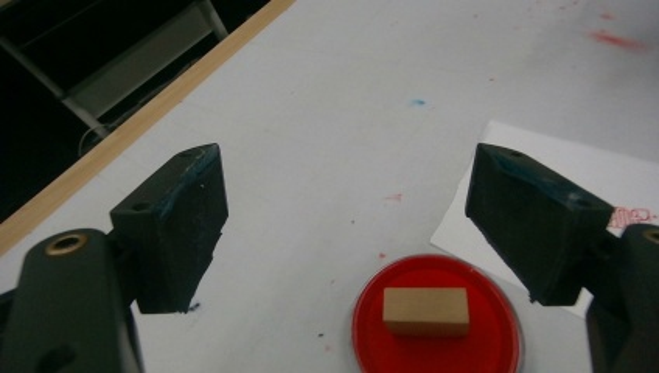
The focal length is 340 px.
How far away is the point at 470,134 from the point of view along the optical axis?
242 mm

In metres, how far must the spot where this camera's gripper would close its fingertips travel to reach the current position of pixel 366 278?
0.111

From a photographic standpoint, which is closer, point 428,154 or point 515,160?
point 515,160

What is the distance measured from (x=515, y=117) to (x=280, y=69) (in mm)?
244

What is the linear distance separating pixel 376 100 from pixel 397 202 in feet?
0.364

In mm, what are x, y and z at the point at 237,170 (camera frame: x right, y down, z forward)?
(-81, -14, 293)

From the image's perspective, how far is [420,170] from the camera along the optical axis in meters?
0.236

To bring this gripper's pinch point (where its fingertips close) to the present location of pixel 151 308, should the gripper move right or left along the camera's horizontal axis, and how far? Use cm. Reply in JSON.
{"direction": "left", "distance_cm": 4.5}

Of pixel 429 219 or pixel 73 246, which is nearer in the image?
pixel 73 246

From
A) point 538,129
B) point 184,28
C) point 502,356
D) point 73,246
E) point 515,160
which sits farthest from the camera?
point 184,28

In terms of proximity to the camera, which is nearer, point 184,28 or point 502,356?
point 502,356

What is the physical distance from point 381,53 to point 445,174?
16.7 cm

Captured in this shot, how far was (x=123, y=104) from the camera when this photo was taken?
1.495 meters

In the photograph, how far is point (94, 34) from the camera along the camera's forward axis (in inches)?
52.57

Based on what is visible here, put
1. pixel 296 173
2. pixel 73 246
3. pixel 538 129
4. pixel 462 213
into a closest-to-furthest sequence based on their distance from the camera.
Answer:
1. pixel 73 246
2. pixel 462 213
3. pixel 538 129
4. pixel 296 173

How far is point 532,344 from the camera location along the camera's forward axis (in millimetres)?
157

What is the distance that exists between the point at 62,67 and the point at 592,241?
5.646 ft

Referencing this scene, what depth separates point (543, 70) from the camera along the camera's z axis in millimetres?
259

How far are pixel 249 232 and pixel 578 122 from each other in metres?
0.238

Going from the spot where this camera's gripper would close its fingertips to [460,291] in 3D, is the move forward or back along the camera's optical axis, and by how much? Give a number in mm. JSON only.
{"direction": "forward", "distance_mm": 37}

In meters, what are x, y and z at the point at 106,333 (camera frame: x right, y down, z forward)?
(-0.032, 0.021, 0.048)

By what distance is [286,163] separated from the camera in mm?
280

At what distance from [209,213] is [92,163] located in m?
0.393

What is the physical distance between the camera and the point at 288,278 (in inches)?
8.47

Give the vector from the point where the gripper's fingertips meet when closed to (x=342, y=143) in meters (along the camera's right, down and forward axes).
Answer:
(0.006, -0.030, 0.167)

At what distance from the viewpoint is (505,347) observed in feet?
0.484

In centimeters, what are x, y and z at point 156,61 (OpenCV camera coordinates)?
(-79.9, -57.8, 154.3)
